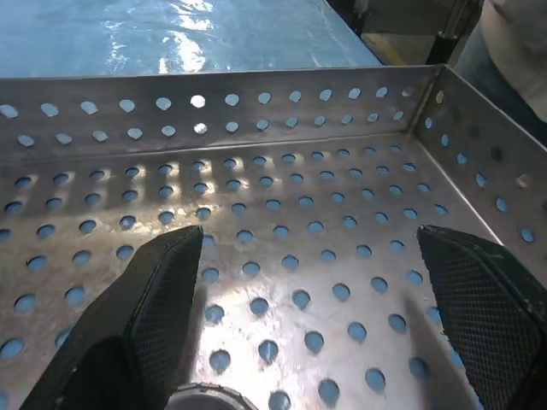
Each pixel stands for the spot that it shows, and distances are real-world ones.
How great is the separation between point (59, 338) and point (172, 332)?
0.157 feet

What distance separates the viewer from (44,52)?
0.665ft

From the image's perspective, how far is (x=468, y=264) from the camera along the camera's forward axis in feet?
0.252

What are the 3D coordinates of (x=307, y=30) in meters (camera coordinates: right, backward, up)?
(0.027, -0.271, 0.149)

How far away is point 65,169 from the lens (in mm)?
142

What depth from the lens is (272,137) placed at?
16.5 centimetres

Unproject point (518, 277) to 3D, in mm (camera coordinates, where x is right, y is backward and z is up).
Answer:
(49, -67, -14)

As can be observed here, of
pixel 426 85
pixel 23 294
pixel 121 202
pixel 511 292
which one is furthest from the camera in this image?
pixel 426 85

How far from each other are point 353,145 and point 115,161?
11.5 cm

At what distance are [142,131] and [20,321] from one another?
0.285 feet

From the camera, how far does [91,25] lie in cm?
23.8

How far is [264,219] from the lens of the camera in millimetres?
135

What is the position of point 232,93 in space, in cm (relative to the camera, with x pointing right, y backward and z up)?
(-1.9, -14.7, 5.2)

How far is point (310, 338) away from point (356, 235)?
0.153 ft

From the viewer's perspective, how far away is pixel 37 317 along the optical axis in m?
0.101

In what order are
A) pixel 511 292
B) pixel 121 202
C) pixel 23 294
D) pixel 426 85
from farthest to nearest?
pixel 426 85 → pixel 121 202 → pixel 23 294 → pixel 511 292

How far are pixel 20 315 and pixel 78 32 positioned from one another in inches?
8.34

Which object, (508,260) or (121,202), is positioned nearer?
(508,260)

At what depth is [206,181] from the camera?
0.146m

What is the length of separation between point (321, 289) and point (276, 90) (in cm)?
9.1

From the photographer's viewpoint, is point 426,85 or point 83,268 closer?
point 83,268

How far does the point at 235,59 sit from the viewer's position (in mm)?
219

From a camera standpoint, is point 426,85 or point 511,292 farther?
point 426,85
